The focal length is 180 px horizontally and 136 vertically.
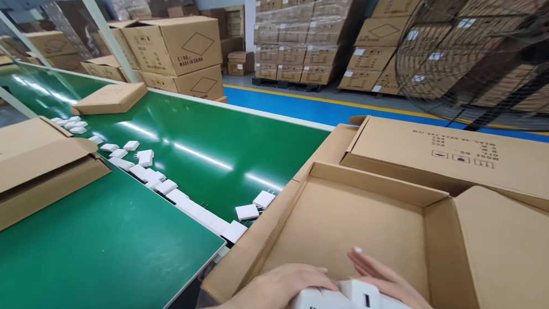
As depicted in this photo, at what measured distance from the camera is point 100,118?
805 mm

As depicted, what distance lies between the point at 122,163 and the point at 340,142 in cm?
70.1

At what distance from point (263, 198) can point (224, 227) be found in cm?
12.3

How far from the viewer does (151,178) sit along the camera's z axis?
42.4cm

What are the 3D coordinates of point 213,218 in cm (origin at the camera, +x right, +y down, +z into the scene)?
(-13.1, 18.6, 35.1)

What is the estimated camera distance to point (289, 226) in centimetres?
36.6

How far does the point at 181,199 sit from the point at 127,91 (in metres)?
0.942

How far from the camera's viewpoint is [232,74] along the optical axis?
3331 millimetres

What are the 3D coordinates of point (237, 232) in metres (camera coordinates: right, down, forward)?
(-0.074, 0.210, 0.337)

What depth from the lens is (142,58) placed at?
3.003 feet

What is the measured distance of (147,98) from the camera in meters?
1.069

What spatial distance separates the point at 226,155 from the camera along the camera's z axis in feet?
4.587

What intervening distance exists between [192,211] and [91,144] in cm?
32.3

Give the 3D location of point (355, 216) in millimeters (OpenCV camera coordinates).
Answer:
(162, 172, 406)

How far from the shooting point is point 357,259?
224 millimetres

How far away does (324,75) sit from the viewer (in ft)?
8.036
